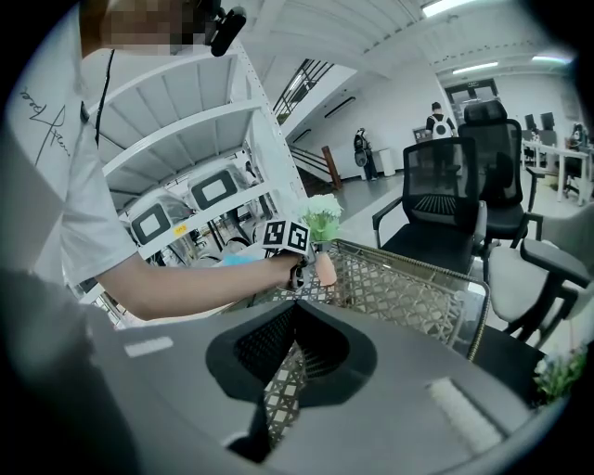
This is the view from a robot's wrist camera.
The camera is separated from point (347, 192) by 3.1 m.
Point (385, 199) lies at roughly 1.9 m from the camera.
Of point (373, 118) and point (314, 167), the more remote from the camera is point (314, 167).
